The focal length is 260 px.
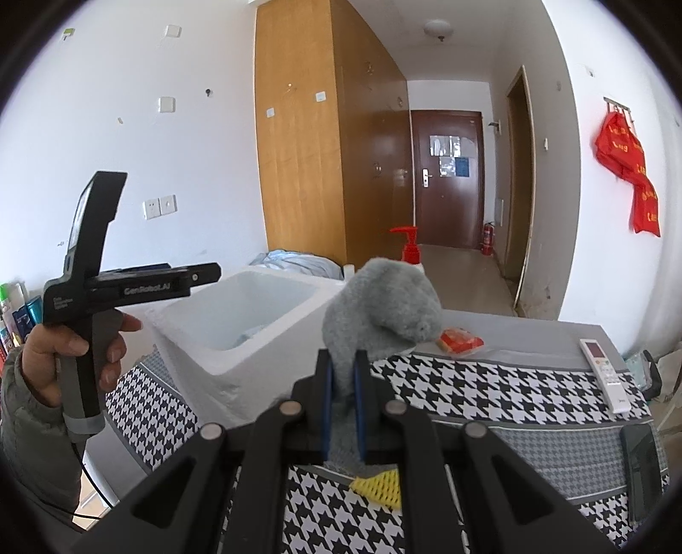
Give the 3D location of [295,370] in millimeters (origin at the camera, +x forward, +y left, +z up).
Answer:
(206, 38, -67)

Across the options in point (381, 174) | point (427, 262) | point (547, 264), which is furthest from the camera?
point (427, 262)

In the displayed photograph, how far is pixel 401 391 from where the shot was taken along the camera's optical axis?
33.4 cm

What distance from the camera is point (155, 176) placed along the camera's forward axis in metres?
0.899

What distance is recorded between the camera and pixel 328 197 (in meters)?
1.430

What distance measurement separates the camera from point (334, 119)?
3.993 feet

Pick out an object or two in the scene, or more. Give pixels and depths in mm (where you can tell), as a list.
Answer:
- grey fluffy cloth (383,307): 145 mm
- white remote (603,367)
- box (221,371): 153 mm
- dark phone (641,465)
- red packet (460,341): 386 mm

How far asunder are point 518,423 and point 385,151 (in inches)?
89.61

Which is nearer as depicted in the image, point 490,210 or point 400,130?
point 400,130

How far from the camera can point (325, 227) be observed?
1.516 meters

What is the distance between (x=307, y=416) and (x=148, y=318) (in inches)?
9.63

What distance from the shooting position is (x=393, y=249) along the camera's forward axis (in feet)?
8.618

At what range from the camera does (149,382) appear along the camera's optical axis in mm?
349

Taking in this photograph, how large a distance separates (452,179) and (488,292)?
1883mm

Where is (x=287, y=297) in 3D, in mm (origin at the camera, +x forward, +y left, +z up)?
(316, 66, -9)

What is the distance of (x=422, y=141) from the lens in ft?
10.305

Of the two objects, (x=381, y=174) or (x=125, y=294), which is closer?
(x=125, y=294)

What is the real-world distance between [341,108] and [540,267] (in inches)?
62.99
